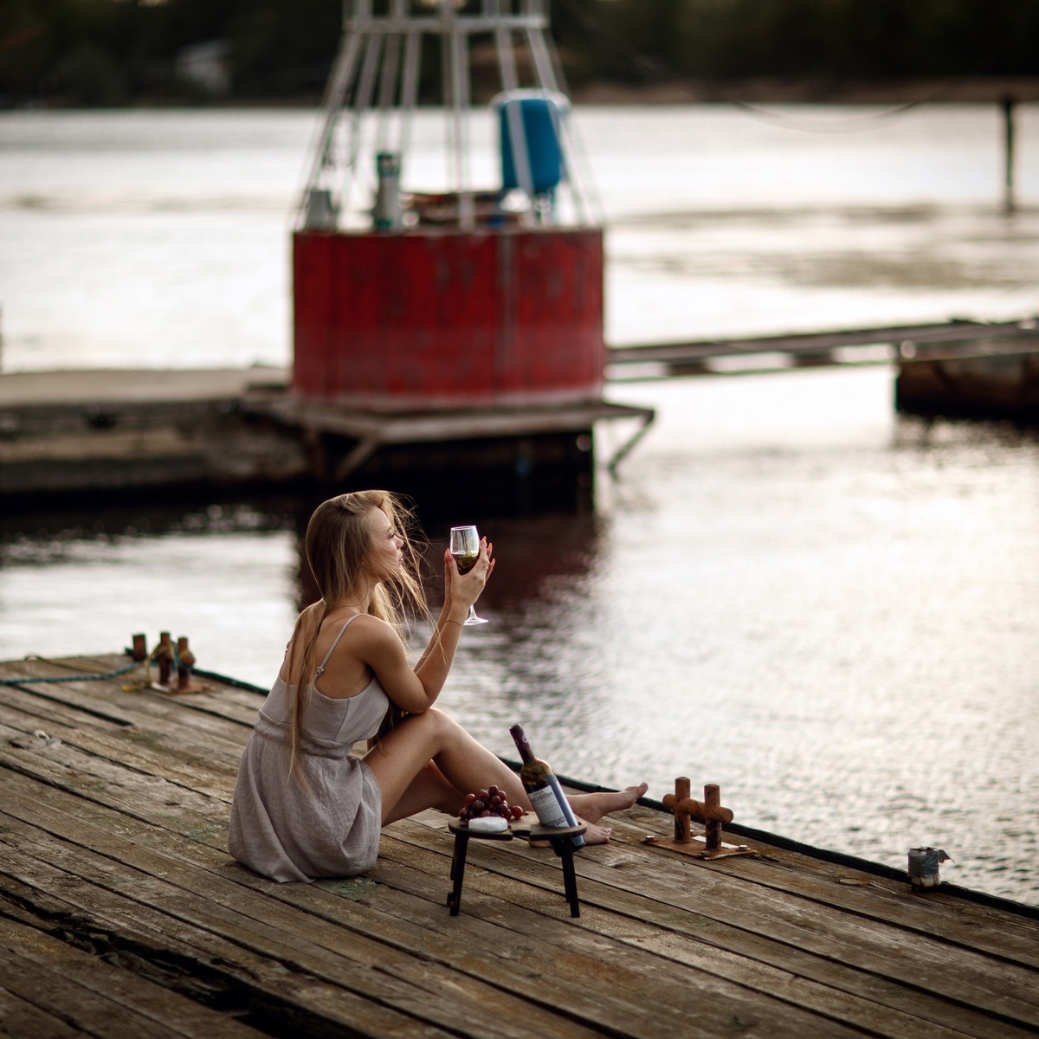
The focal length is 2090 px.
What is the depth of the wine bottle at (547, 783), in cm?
550.0
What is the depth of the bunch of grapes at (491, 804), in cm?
588.7
